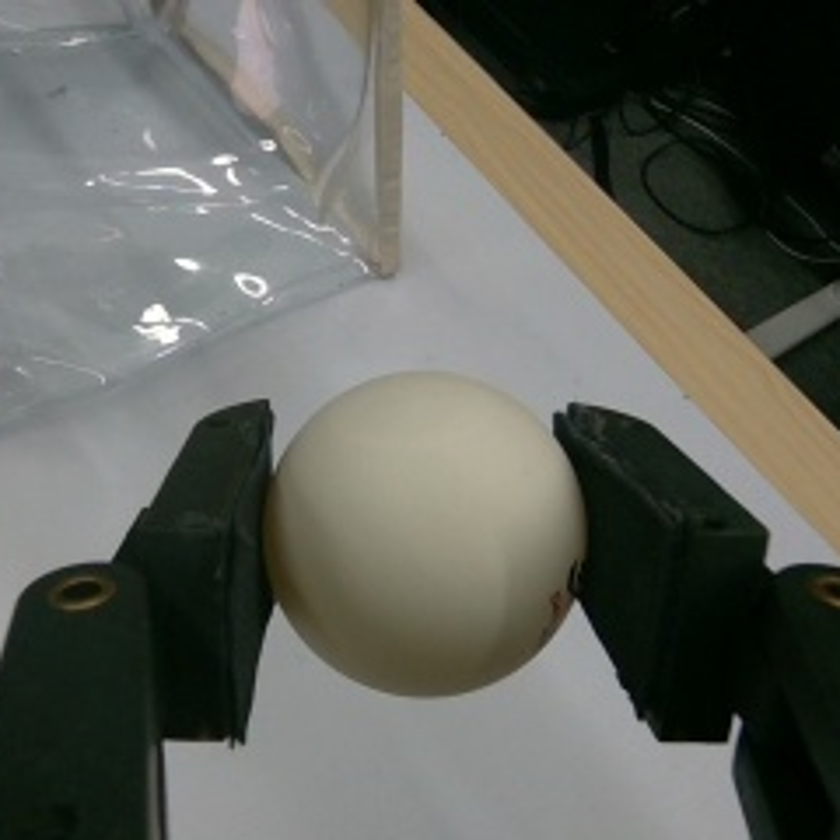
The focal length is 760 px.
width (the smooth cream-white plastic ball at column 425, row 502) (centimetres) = 3.6
